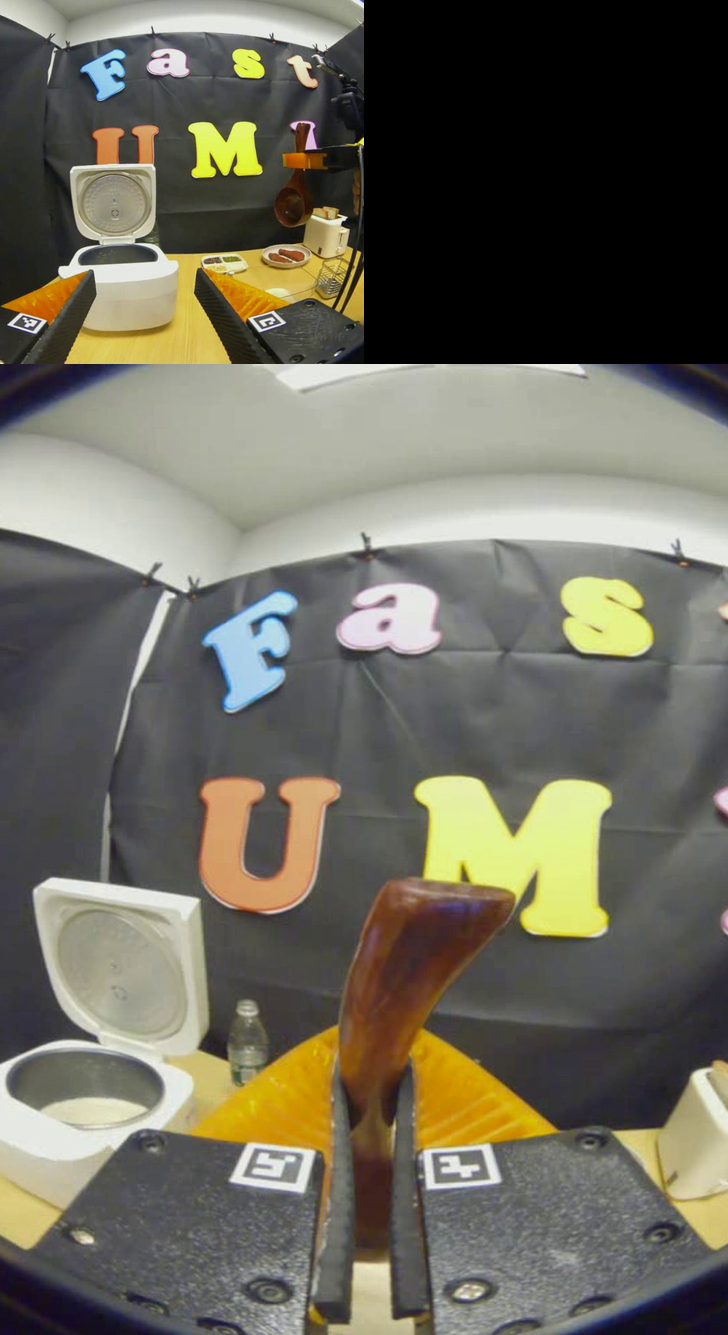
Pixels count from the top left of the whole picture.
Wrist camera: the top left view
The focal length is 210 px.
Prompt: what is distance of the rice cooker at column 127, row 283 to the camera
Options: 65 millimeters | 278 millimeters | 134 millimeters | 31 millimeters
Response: 278 millimeters

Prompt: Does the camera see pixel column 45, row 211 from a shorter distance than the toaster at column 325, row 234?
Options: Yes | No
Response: No

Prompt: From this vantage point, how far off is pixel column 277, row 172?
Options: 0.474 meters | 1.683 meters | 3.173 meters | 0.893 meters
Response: 0.893 meters

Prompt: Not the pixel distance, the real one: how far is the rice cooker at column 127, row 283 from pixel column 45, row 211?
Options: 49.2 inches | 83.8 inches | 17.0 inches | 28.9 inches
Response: 28.9 inches

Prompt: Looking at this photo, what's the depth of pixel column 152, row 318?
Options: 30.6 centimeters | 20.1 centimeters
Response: 30.6 centimeters

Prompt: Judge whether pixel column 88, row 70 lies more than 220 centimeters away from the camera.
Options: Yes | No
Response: No

